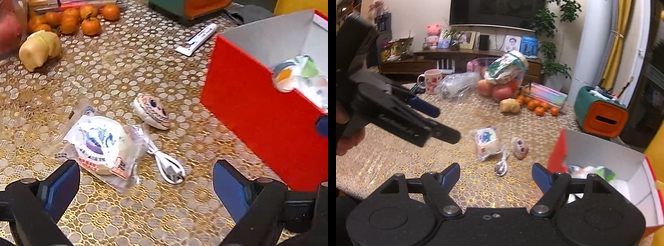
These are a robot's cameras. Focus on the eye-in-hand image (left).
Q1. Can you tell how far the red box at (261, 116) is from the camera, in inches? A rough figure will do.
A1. 13in

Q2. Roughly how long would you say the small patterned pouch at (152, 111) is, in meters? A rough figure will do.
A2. 0.06m

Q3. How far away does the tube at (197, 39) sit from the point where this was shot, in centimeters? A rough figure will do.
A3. 52cm

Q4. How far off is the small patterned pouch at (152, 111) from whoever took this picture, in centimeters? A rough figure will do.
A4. 34cm

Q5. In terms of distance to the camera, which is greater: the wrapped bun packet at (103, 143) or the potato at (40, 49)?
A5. the potato

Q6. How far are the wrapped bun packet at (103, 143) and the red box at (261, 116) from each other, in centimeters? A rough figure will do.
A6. 18cm

